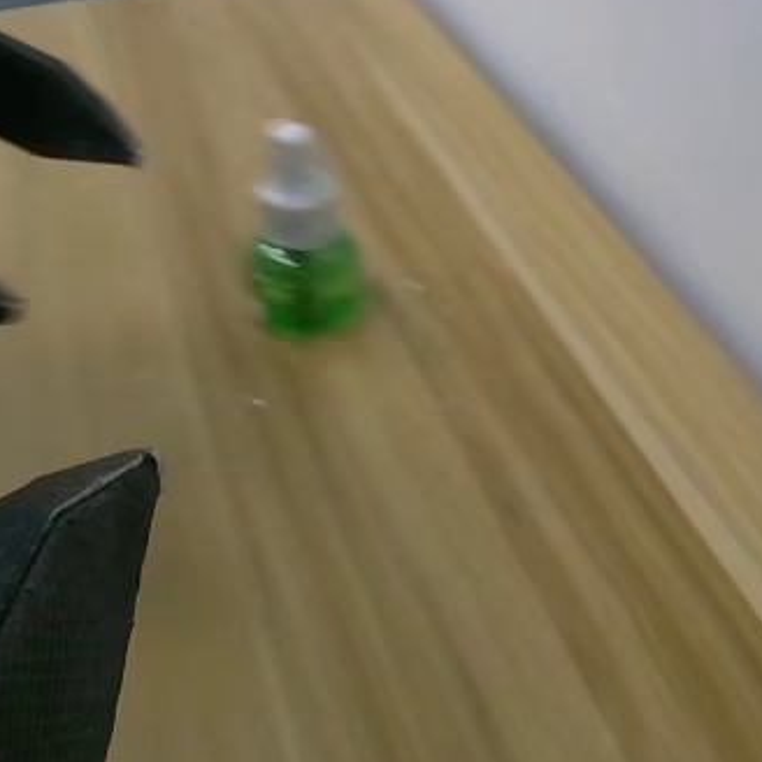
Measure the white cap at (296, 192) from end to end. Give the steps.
Real span ≈ 4.5 cm
Endpoints: (287, 122), (304, 249)
Span in pixels = √((304 − 287)² + (249 − 122)²) = 128 px
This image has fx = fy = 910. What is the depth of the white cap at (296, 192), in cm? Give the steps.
Depth = focal length × real span ÷ span in pixels = 910 × 4.5 ÷ 128 = 32.0 cm
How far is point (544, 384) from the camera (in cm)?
35.7
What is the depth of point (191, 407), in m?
0.35
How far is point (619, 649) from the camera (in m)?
0.28
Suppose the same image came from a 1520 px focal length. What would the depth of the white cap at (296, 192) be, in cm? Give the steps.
Depth = focal length × real span ÷ span in pixels = 1520 × 4.5 ÷ 128 = 53.4 cm
